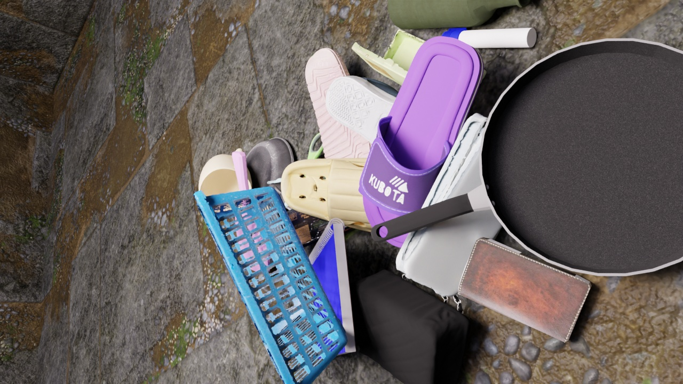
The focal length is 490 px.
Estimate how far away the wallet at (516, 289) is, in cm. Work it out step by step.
Edges: (466, 265), (580, 313)
Real size parallel to the image plane ≈ 13.4 cm
Apparent size = √((580 - 466)² + (313 - 265)²) = 124 px
Distance from the camera = focal length × real size / apparent size = 490 × 13.4 / 124 = 53.0 cm
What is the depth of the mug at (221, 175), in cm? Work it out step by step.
Edges: (198, 181), (249, 174)
Real size parallel to the image plane ≈ 9.9 cm
Apparent size = √((249 - 198)² + (181 - 174)²) = 51 px
Distance from the camera = focal length × real size / apparent size = 490 × 9.9 / 51 = 95.1 cm
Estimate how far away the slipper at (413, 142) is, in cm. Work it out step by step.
Edges: (461, 41), (371, 223)
Real size parallel to the image plane ≈ 24.5 cm
Apparent size = √((461 - 371)² + (223 - 41)²) = 203 px
Distance from the camera = focal length × real size / apparent size = 490 × 24.5 / 203 = 59.1 cm
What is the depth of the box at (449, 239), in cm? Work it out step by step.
Edges: (485, 117), (406, 275)
Real size parallel to the image plane ≈ 21.2 cm
Apparent size = √((485 - 406)² + (275 - 117)²) = 177 px
Distance from the camera = focal length × real size / apparent size = 490 × 21.2 / 177 = 58.7 cm
